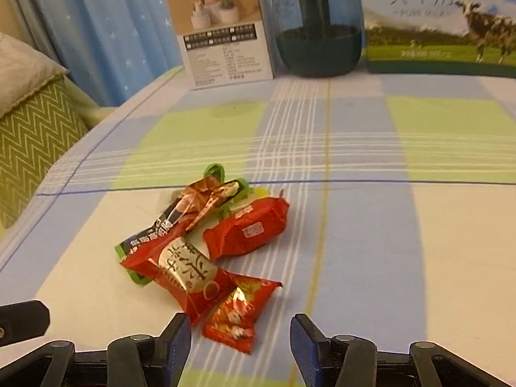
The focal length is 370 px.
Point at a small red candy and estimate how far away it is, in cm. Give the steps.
Position in the image: (238, 314)
Edges: (223, 344), (253, 278)
Apparent span = sqrt((253 - 223)**2 + (344 - 278)**2) = 72 px
Real span ~ 4.2 cm
Depth = focal length * real span / apparent span = 370 * 4.2 / 72 = 21.6 cm
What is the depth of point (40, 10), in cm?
106.7
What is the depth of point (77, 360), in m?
0.085
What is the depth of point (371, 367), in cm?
7.8
